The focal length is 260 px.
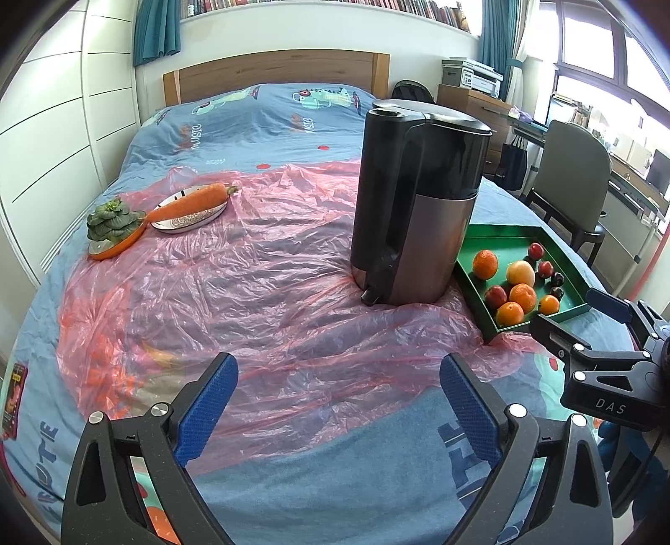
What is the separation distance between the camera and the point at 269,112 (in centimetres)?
95.8

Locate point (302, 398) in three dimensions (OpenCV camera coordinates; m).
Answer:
(-0.033, 0.112, 0.233)

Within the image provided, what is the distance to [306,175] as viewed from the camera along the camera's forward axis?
570 mm

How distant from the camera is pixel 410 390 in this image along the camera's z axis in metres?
0.237

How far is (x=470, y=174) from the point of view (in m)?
0.210

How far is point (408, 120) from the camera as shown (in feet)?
0.495

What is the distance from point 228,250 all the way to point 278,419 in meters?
0.272

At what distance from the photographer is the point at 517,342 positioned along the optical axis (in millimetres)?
238

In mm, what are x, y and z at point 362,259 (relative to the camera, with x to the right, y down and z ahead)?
(24, -21, 229)

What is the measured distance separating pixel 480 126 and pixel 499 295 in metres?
0.224

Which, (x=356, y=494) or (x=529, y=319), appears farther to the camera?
(x=529, y=319)

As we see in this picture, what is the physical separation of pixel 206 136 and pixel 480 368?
4.122ft

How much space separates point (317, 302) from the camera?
319 mm

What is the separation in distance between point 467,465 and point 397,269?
23.0 cm

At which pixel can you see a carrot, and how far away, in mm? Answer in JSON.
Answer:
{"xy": [189, 203], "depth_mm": 448}

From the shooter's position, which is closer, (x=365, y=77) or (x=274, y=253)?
(x=274, y=253)

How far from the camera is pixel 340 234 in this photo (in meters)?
0.407
